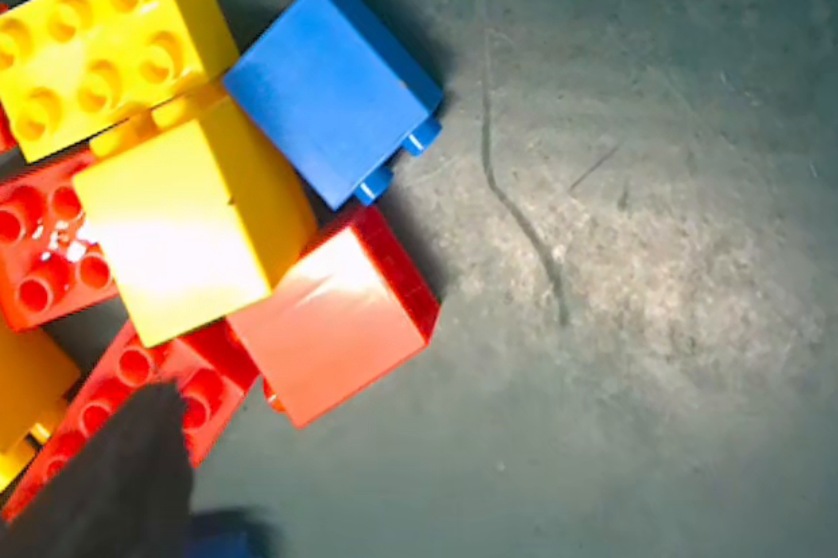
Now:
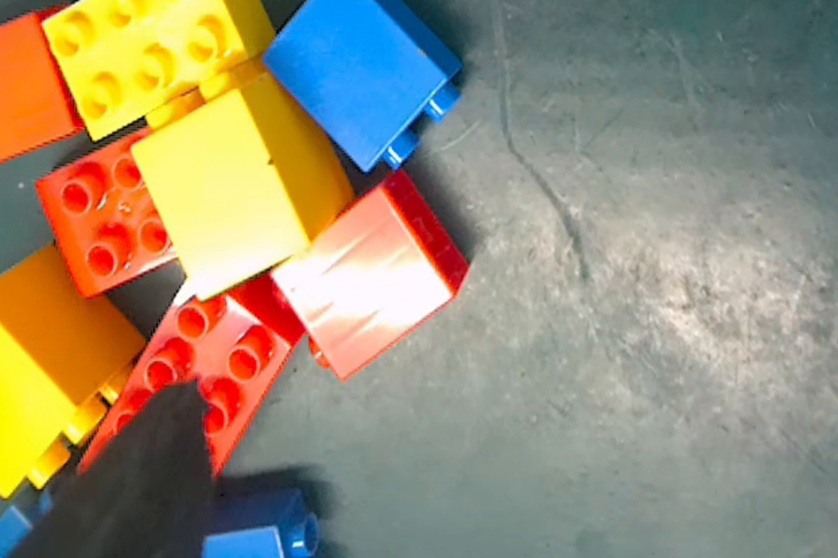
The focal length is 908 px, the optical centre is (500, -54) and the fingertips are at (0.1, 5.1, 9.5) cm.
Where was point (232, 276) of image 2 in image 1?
[180, 323]
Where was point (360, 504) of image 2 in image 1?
[311, 551]
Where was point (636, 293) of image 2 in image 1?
[618, 340]
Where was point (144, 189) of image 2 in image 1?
[84, 220]
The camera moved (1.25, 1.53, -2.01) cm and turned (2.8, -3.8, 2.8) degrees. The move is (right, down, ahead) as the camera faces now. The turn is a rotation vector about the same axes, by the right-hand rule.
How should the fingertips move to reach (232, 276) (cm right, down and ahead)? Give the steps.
Match in image 1: (180, 323)
Lens distortion: small
Without the rotation = (180, 323) rotated by (-2.8, 3.8, -2.8) degrees = (260, 382)
Disparity in y = 382 - 276 = 106 px
Pixels from centre = 382 - (-54) = 436 px
Depth = (focal length · move down - pixels from centre · move ahead) / disparity = (908 · 1.53 - 436 · (-2.01)) / 106 = (1389.24 - (-876.36)) / 106 = 2265.6 / 106 = 21.4 cm
Right of the camera ≈ -6.3 cm
Down from the camera ≈ 7.3 cm
Offset = (right, down, depth) - fingertips = (-6.3, 7.3, 21.4) - (0.1, 5.1, 9.5) = (-6.4, 2.2, 11.9) cm
Is that point where the fingertips would close? no
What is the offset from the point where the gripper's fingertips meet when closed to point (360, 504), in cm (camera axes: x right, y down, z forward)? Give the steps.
Match in image 1: (311, 551)
Lens distortion: small
Without the rotation = (311, 551) rotated by (-2.8, 3.8, -2.8) degrees = (399, 618)
Disparity in y = 618 - 504 = 114 px
Pixels from centre = 618 - (-54) = 672 px
Depth = (focal length · move down - pixels from centre · move ahead) / disparity = (908 · 1.53 - 672 · (-2.01)) / 114 = (1389.24 - (-1350.72)) / 114 = 2739.96 / 114 = 24.0 cm
Right of the camera ≈ -3.7 cm
Down from the camera ≈ 13.8 cm
Offset = (right, down, depth) - fingertips = (-3.7, 13.8, 24.0) - (0.1, 5.1, 9.5) = (-3.8, 8.7, 14.5) cm
Is that point where the fingertips would close? no
